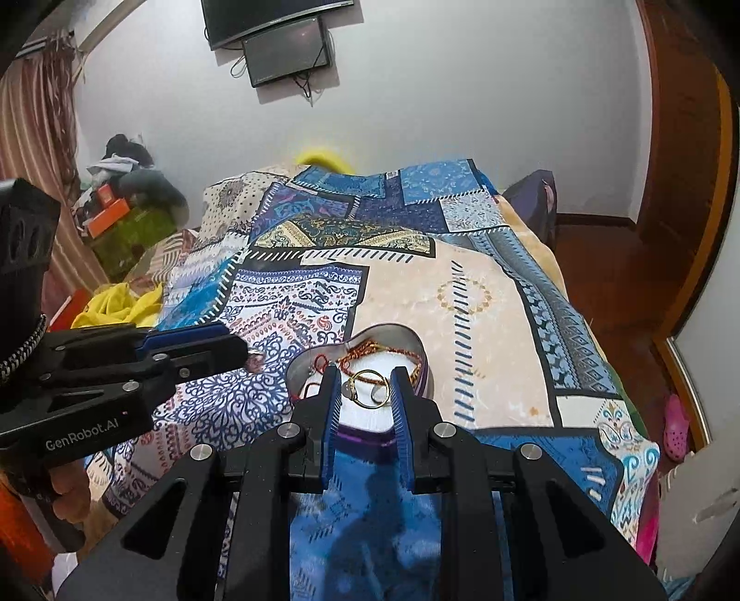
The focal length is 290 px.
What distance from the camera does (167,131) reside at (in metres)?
1.147

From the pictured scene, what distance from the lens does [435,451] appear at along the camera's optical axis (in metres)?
0.073

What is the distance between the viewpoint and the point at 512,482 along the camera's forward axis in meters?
0.061

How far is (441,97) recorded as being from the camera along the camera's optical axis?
1.026 metres

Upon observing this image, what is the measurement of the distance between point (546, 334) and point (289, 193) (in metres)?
0.589

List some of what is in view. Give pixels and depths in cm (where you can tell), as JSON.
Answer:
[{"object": "gold ring", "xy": [367, 391]}, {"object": "screen", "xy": [286, 51]}, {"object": "patchwork bedspread", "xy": [462, 287], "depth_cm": 27.2}, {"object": "purple heart-shaped tin", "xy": [427, 377]}]

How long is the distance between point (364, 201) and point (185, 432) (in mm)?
637

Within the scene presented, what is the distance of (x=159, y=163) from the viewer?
4.212 ft

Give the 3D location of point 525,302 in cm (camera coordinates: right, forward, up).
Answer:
(15.8, 24.3, 0.4)

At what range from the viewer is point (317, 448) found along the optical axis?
74 millimetres

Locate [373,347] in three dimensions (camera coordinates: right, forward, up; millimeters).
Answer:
(10, 221, -32)

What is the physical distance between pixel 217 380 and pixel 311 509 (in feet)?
0.484

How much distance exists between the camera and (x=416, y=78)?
3.211ft

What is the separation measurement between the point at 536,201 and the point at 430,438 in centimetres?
136.6

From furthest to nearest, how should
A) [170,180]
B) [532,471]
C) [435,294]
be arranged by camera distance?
[170,180] > [435,294] > [532,471]

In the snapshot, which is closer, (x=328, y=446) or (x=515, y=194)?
(x=328, y=446)

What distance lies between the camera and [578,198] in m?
1.240

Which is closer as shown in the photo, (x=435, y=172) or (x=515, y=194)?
(x=435, y=172)
